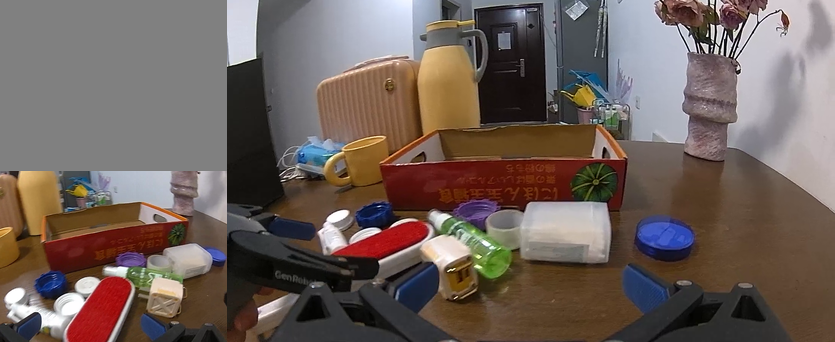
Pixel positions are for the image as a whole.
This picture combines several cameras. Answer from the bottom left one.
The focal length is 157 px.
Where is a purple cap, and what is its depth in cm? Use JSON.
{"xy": [131, 258], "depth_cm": 28.8}
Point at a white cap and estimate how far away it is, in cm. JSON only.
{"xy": [68, 303], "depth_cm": 21.5}
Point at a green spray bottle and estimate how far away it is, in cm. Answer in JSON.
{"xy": [142, 274], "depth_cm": 22.5}
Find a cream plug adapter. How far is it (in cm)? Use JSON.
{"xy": [165, 302], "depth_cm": 18.0}
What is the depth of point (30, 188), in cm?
41.4
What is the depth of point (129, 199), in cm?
152.6
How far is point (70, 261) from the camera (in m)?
0.285
